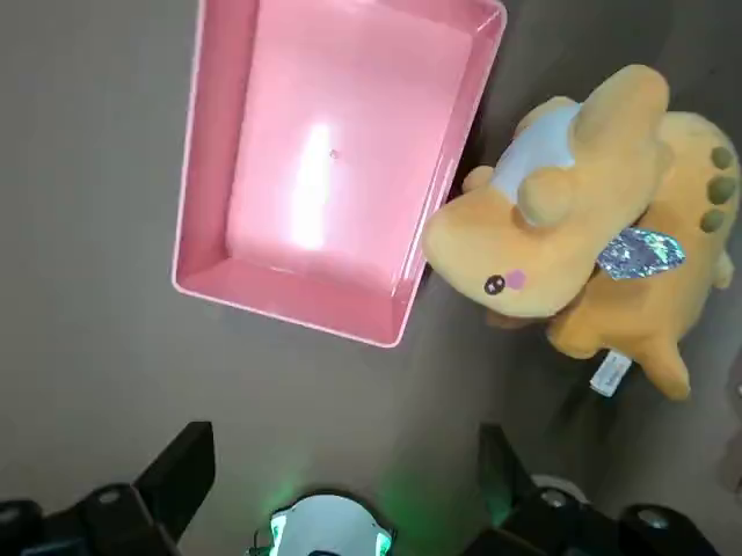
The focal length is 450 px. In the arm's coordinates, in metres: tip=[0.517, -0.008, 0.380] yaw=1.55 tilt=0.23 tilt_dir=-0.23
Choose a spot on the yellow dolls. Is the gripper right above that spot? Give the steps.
Yellow dolls: pixel (557, 231)
Where the gripper would land: (388, 212)
Gap right in the picture ≈ 0.136 m
Gap up in the picture ≈ 0.020 m (measured parallel to the ground, though from here the point appears below the landing spot)
Picture right, in the arm's axes = (cos(yaw), sin(yaw)) = (cos(1.55), sin(1.55)) = (0.021, 1.000)
Picture up, in the arm's axes = (-sin(yaw), cos(yaw)) = (-1.000, 0.021)
Move = gap right × picture right + gap up × picture up = 0.136 × (0.021, 1.000) + 0.020 × (-1.000, 0.021) = (-0.017, 0.136) m
Goal = tip + move = (0.517, -0.008) + (-0.017, 0.136) = (0.500, 0.128) m
Length of the move = √((-0.017)² + 0.136²) = 0.137 m
Lined up (within 0.02 m)? 0.137 ≥ 0.02, so no
